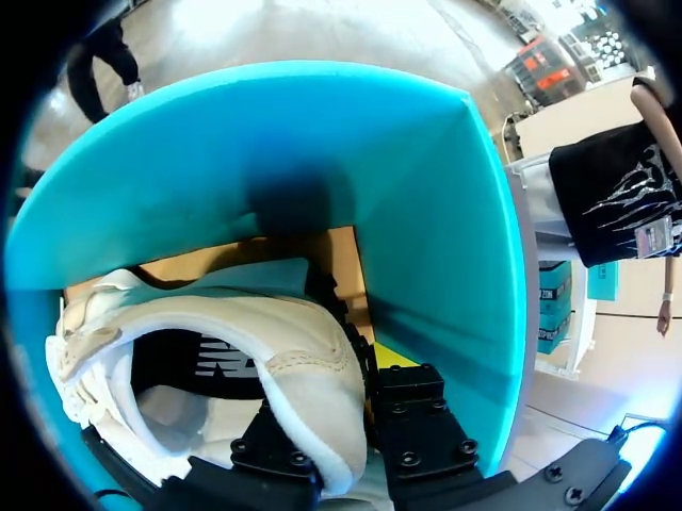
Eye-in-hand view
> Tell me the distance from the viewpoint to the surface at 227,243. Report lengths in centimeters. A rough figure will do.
15
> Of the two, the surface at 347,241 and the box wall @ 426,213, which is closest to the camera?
box wall @ 426,213
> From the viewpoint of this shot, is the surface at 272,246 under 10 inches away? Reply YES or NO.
YES
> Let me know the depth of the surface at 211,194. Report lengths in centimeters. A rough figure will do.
8
